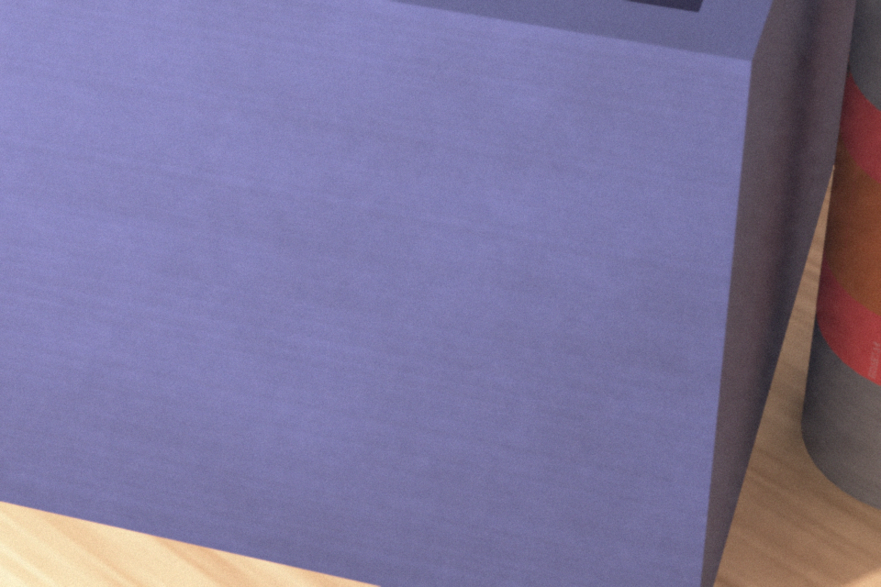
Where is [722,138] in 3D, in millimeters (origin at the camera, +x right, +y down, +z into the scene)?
(54, -30, 454)

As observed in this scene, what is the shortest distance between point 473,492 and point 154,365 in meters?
0.08

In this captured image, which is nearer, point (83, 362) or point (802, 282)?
point (83, 362)

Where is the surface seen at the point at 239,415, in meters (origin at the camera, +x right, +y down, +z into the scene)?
(-0.046, 0.028, 0.545)

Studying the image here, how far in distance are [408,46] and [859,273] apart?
0.467ft

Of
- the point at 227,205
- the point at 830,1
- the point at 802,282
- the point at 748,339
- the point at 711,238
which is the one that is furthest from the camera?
the point at 802,282

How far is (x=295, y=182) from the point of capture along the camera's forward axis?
1.619ft

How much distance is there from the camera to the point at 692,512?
52.2 cm

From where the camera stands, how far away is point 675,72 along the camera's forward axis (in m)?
0.45

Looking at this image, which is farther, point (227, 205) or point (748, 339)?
point (748, 339)

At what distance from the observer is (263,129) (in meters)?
0.49

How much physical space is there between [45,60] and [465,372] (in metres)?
0.11

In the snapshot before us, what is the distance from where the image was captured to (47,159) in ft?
1.67

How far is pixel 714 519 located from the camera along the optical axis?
0.54 m

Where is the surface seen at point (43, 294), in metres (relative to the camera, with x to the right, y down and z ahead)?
(-0.090, 0.000, 0.538)

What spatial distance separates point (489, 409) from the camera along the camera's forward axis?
20.46 inches

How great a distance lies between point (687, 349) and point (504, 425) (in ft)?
0.17

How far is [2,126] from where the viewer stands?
508 mm

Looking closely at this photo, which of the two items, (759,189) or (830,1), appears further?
(830,1)

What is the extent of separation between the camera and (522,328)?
1.644ft

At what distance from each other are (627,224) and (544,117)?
1.14 inches

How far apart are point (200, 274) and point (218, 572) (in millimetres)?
90

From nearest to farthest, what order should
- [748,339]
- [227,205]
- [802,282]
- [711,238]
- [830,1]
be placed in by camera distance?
[711,238] → [227,205] → [748,339] → [830,1] → [802,282]
